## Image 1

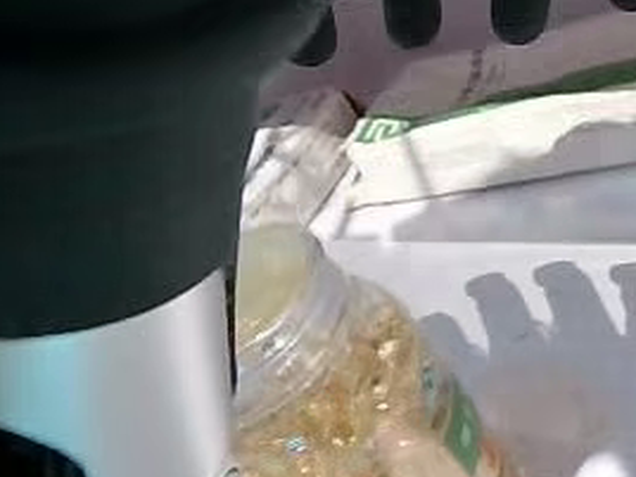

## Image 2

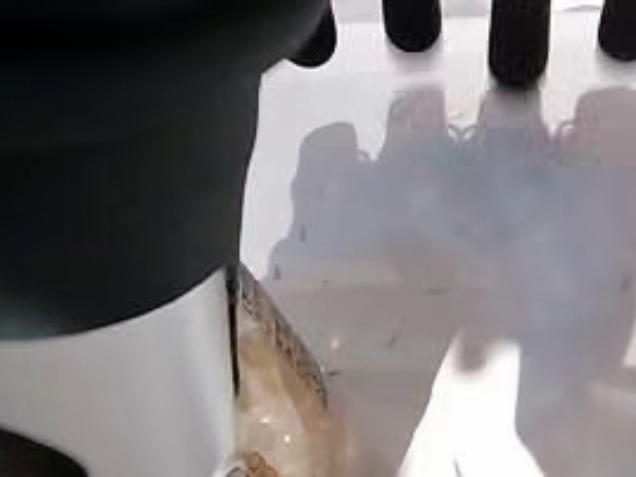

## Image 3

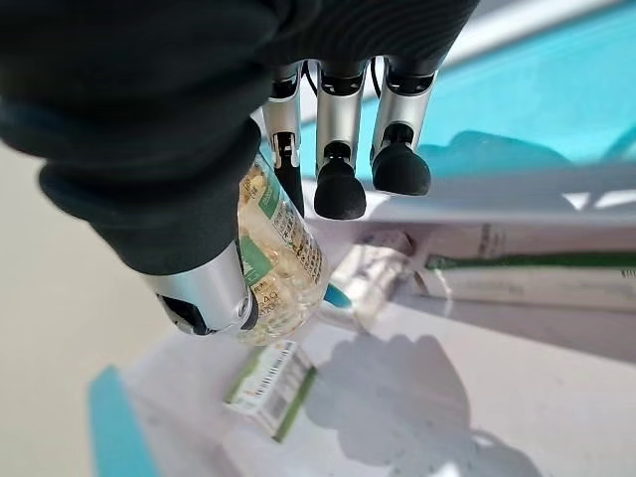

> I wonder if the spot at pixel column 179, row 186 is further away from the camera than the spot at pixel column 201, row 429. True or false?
false
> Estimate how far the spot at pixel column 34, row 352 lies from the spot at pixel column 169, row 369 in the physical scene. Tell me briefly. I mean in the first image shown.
Estimated: 0.011 metres.
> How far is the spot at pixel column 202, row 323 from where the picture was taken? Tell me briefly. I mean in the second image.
I'd estimate 0.070 metres.
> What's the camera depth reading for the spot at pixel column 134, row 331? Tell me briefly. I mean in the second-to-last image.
That's 0.066 metres.
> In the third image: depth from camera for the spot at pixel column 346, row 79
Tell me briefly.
Maybe 0.098 metres.
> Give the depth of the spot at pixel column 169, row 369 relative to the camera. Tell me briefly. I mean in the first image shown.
It's roughly 0.071 metres from the lens.
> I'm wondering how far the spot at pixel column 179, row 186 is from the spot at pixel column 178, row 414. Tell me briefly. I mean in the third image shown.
Looks like 0.258 metres.
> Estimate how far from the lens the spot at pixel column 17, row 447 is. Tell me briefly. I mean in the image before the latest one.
Around 0.072 metres.
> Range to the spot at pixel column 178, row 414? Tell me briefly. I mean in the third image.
Estimated at 0.240 metres.
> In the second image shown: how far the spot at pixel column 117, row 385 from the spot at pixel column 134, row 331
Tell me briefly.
Looks like 0.006 metres.
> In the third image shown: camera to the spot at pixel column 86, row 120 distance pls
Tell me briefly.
That's 0.036 metres.
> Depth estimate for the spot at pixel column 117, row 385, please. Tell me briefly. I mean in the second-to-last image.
Maybe 0.069 metres.
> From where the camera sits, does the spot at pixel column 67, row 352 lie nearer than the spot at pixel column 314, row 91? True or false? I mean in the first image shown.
true
